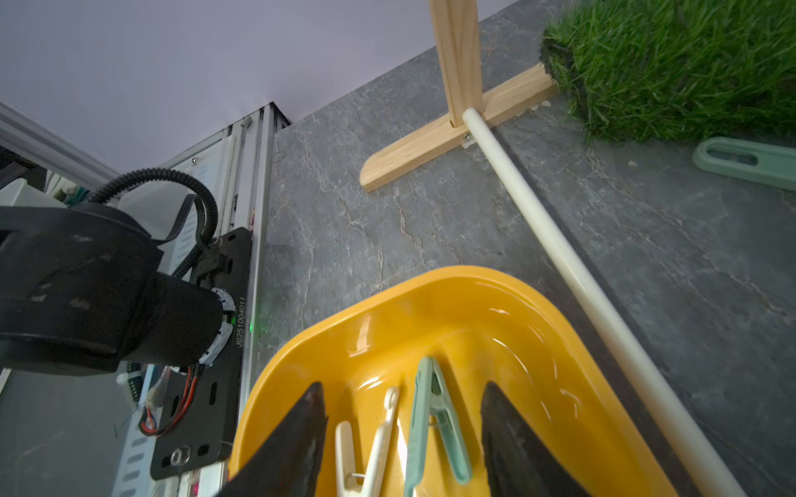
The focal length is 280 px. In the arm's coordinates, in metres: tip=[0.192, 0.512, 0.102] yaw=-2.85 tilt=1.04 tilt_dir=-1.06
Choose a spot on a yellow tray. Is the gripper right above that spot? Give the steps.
Yellow tray: at (474, 280)
Where the gripper would land: (449, 408)
Offset right in the picture ≈ 0.027 m
Offset up in the picture ≈ 0.047 m
Picture right, in the arm's axes = (cos(yaw), sin(yaw)) = (cos(-2.85), sin(-2.85)) = (-0.958, -0.287)
Picture up, in the arm's axes = (-sin(yaw), cos(yaw)) = (0.287, -0.958)
Move = offset right · picture right + offset up · picture up = 0.027 · (-0.958, -0.287) + 0.047 · (0.287, -0.958) = (-0.012, -0.053) m
New position = tip + move = (0.192, 0.512) + (-0.012, -0.053) = (0.180, 0.459) m
Length of the move = √((-0.012)² + (-0.053)²) = 0.054 m
Lined up (within 0.02 m)? 0.054 ≥ 0.02, so no
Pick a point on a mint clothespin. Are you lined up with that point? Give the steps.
Mint clothespin: at (420, 417)
Where the gripper would land: (449, 408)
Offset right in the picture ≈ -0.012 m
Offset up in the picture ≈ -0.005 m
Picture right, in the arm's axes = (cos(yaw), sin(yaw)) = (cos(-2.85), sin(-2.85)) = (-0.958, -0.287)
Picture up, in the arm's axes = (-sin(yaw), cos(yaw)) = (0.287, -0.958)
Move = offset right · picture right + offset up · picture up = -0.012 · (-0.958, -0.287) + (-0.005) · (0.287, -0.958) = (0.010, 0.008) m
New position = tip + move = (0.192, 0.512) + (0.010, 0.008) = (0.202, 0.520) m
Length of the move = √(0.010² + 0.008²) = 0.013 m
Lined up (within 0.02 m)? 0.013 < 0.02, so yes
